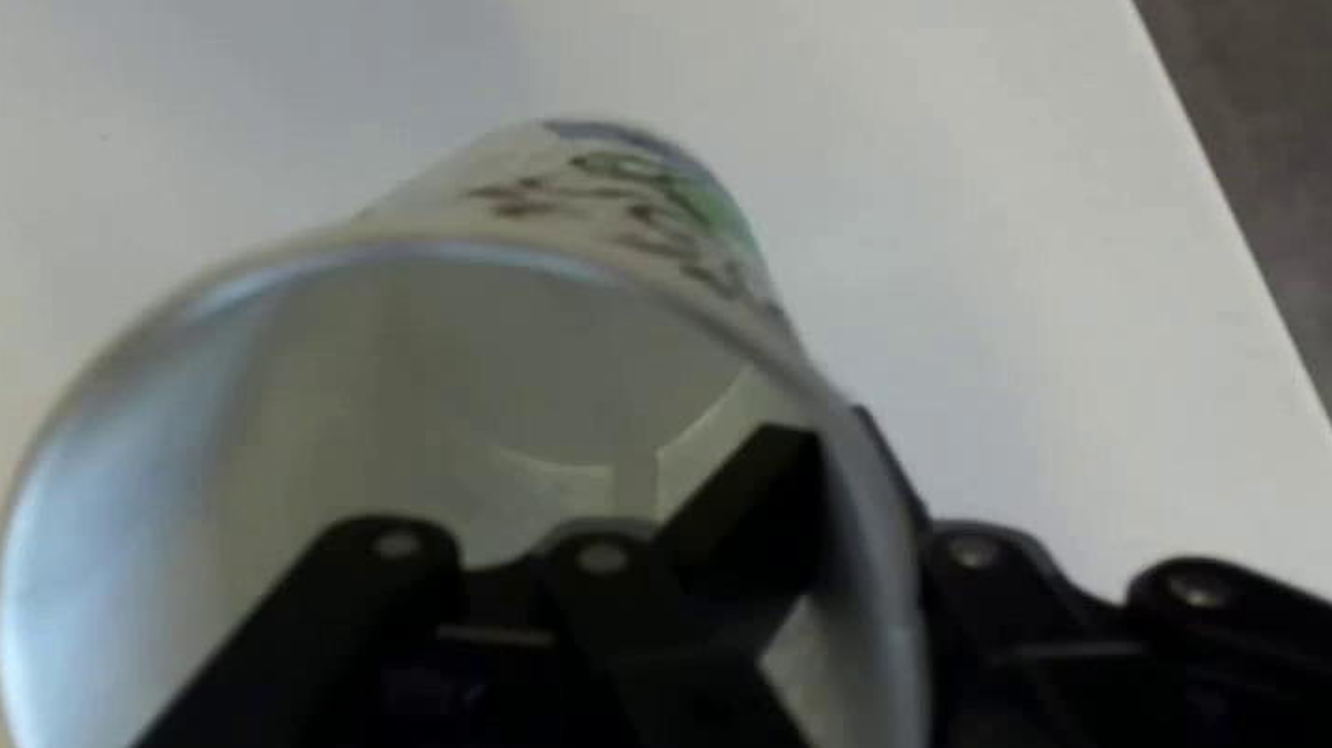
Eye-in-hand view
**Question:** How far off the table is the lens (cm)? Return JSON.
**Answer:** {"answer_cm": 28.0}

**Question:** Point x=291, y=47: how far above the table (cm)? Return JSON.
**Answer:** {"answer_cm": 0.0}

